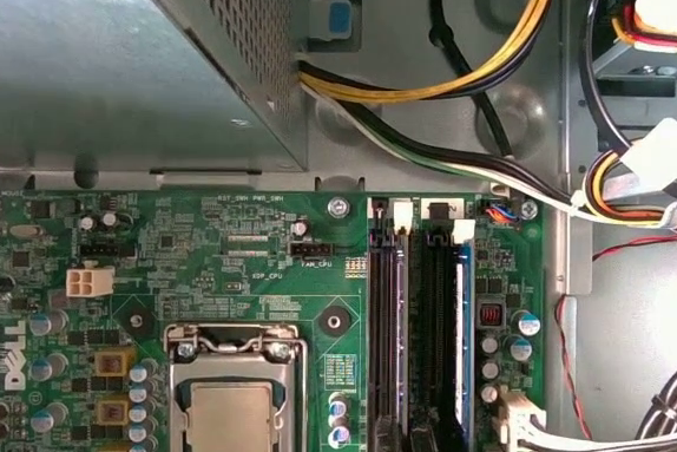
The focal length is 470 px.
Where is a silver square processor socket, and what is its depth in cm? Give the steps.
Location: (231, 433)
Endpoints: (187, 426), (272, 424)
Apparent size = sqrt((272 - 187)^2 + (426 - 424)^2) = 85 px
Real size ≈ 3.2 cm
Distance = focal length * real size / apparent size = 470 * 3.2 / 85 = 17.7 cm
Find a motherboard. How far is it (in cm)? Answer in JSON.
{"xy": [203, 342], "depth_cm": 17.5}
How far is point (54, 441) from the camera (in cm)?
17.7
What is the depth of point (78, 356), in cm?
17.7
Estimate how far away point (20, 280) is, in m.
0.177
